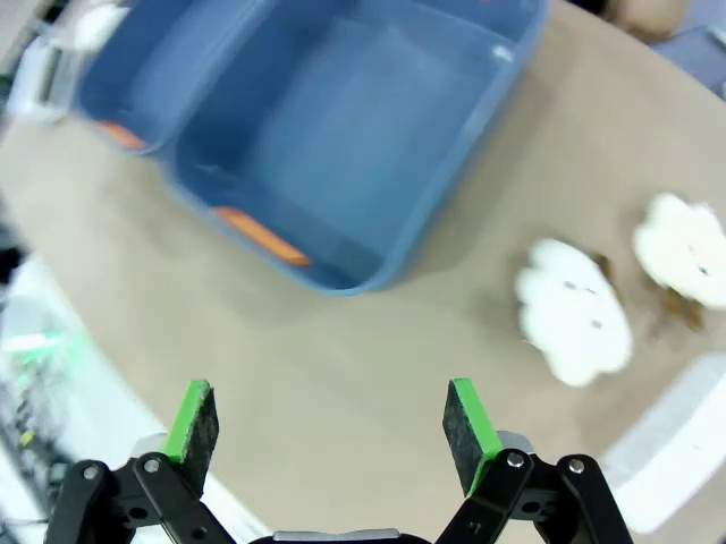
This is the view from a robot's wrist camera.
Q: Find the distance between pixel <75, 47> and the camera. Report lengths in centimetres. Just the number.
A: 49.6
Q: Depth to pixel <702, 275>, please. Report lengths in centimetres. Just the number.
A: 23.2
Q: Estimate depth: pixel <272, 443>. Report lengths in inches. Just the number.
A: 13.6
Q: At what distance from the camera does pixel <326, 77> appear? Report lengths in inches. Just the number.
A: 13.9
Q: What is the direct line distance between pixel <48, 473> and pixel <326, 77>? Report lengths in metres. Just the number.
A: 0.891
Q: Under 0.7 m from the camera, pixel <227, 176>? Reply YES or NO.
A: YES.
